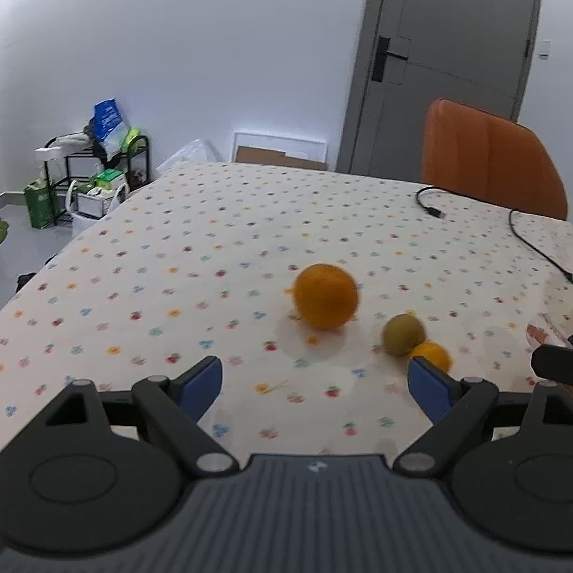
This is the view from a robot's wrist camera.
In real life, the bigger of the yellow-green fruit at column 404, row 333 and the small orange fruit at column 324, row 293 is the small orange fruit.
For the yellow-green fruit at column 404, row 333 to end up where the small orange fruit at column 324, row 293 is, the camera-frame move is 0.047 meters to the left, 0.023 meters up and 0.005 meters forward.
